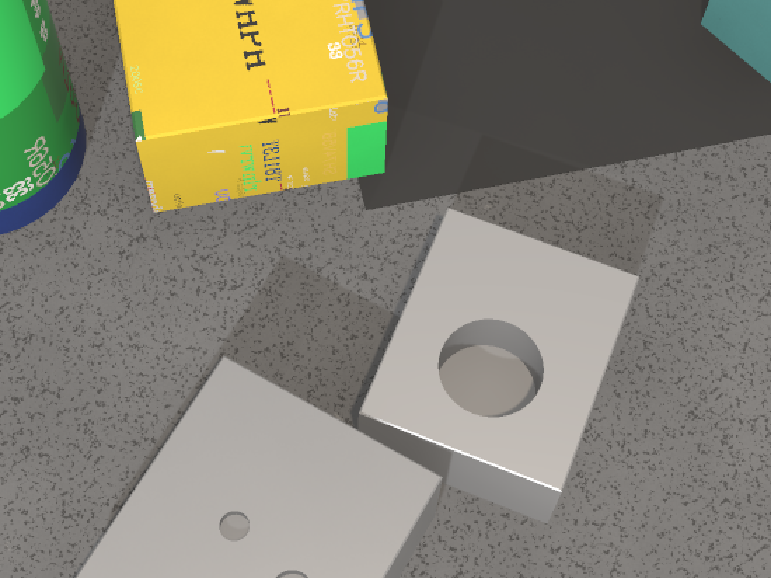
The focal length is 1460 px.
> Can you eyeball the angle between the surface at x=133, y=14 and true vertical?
90 degrees
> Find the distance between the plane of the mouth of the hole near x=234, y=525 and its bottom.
0.3 cm
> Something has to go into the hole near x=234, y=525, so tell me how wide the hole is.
0.8 cm
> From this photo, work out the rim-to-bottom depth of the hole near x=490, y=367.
2.0 cm
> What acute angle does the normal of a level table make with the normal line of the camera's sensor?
25 degrees
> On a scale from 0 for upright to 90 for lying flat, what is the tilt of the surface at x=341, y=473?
90 degrees
